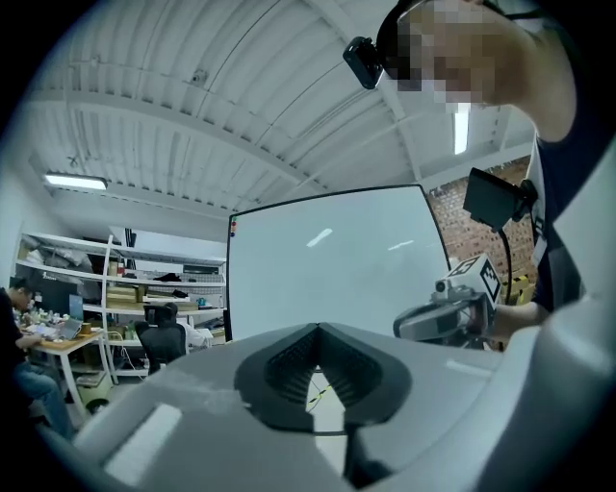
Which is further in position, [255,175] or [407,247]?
[255,175]

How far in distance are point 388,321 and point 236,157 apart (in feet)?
6.850

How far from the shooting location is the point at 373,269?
599 millimetres

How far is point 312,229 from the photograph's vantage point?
0.690 meters

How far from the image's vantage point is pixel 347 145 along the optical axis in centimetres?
151.6

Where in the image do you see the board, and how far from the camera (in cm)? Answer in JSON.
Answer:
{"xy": [327, 259], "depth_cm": 64.4}

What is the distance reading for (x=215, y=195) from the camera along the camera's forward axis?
6.646 ft

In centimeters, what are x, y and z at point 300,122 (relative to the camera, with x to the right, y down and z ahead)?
(-11.0, -128.0, 120.0)

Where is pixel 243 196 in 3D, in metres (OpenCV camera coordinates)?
(-1.133, -0.858, 2.196)

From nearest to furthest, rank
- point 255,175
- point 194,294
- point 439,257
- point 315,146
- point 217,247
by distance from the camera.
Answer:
point 439,257 < point 315,146 < point 255,175 < point 194,294 < point 217,247

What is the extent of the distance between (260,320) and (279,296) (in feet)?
0.504

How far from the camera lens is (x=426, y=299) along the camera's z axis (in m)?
0.523

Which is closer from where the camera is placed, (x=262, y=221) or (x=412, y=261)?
(x=412, y=261)

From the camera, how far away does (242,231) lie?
754 mm

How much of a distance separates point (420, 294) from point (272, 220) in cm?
78.9

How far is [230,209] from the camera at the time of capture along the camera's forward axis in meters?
2.460

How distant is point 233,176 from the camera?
174.1 cm

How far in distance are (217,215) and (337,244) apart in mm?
2549
